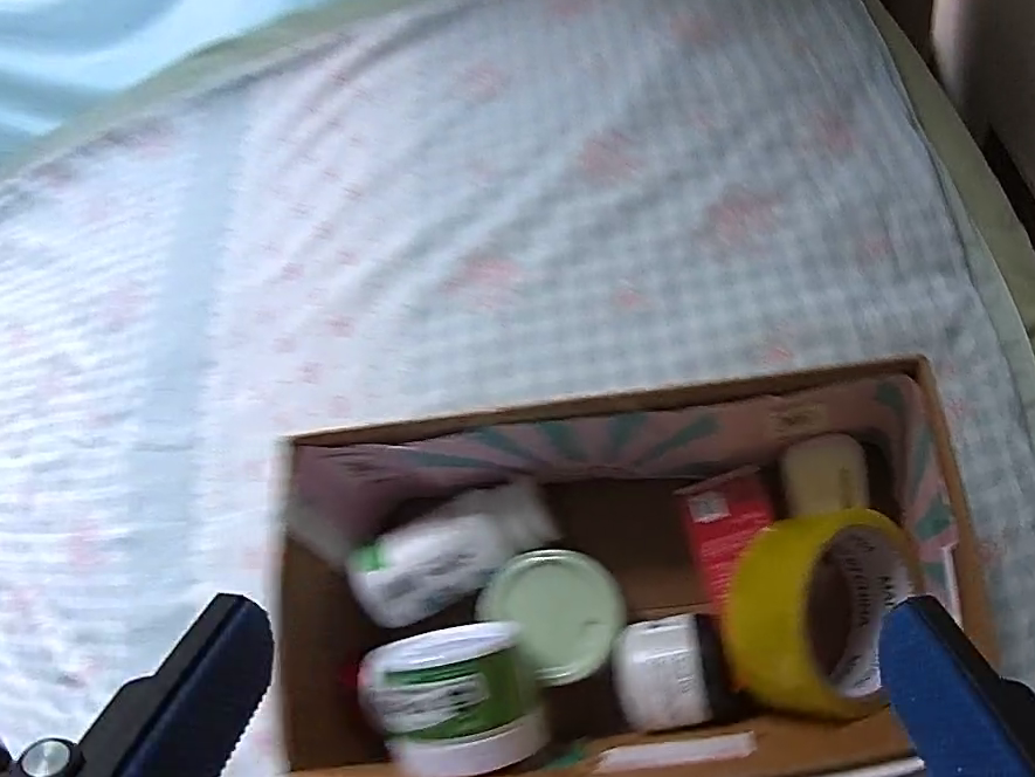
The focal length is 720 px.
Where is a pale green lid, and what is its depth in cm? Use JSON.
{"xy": [554, 612], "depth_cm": 34.2}
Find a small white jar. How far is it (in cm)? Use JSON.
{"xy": [671, 672], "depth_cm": 30.7}
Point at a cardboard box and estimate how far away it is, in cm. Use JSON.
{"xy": [336, 605], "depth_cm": 35.3}
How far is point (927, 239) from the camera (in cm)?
41.5
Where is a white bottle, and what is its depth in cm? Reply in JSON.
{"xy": [443, 549], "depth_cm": 35.6}
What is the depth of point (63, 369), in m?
0.540
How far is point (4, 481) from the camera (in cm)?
50.6
